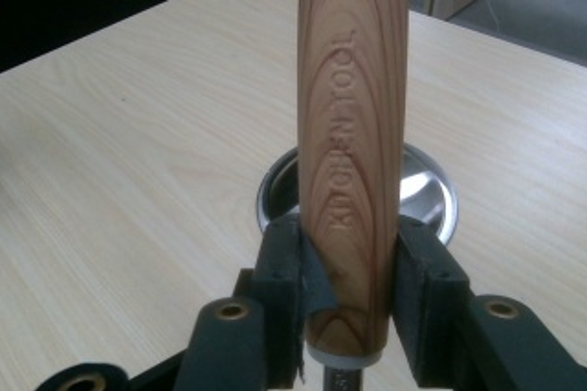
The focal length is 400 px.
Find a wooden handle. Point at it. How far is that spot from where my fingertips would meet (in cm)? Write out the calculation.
Where the fingertips would meet: at (339, 243), depth ≈ 11.2 cm
Wooden handle: at (351, 156), depth ≈ 8.1 cm
Forward = object depth - fingertip depth = 8.1 - 11.2 = -3.1 cm
Right of the fingertips ≈ 0.0 cm
Down from the fingertips ≈ -1.9 cm
Distance = √(forward² + right² + down²) = √((-3.1)² + 0.0² + (-1.9)²) = 3.6 cm
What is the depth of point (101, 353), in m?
0.24
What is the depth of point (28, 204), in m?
0.32
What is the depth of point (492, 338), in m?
0.06
